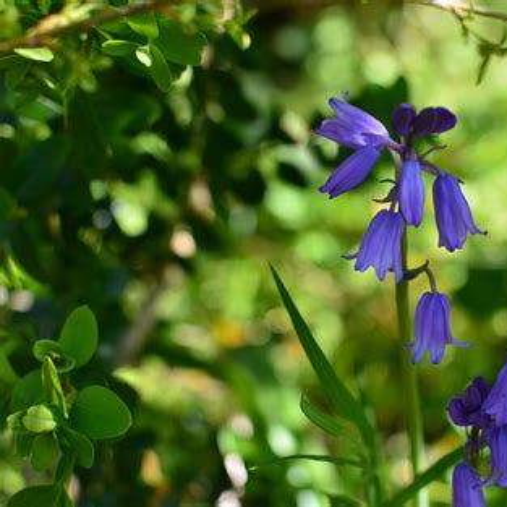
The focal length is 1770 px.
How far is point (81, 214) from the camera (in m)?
0.599
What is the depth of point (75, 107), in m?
0.540
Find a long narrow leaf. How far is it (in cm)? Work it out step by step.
Location: (323, 365)
Opposite edges: (269, 266), (363, 433)
Apparent size = sqrt((363 - 269)^2 + (433 - 266)^2) = 192 px
Real size ≈ 5.4 cm
Depth = focal length * real size / apparent size = 1770 * 5.4 / 192 = 49.8 cm
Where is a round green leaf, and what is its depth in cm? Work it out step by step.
Location: (80, 336)
Opposite edges: (76, 366), (83, 306)
Apparent size = sqrt((83 - 76)^2 + (366 - 306)^2) = 60 px
Real size ≈ 1.7 cm
Depth = focal length * real size / apparent size = 1770 * 1.7 / 60 = 50.1 cm
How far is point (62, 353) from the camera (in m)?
0.494
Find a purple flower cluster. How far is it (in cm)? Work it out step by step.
Location: (402, 204)
Opposite edges: (363, 110), (441, 357)
Apparent size = sqrt((441 - 363)^2 + (357 - 110)^2) = 259 px
Real size ≈ 7.0 cm
Depth = focal length * real size / apparent size = 1770 * 7.0 / 259 = 47.8 cm
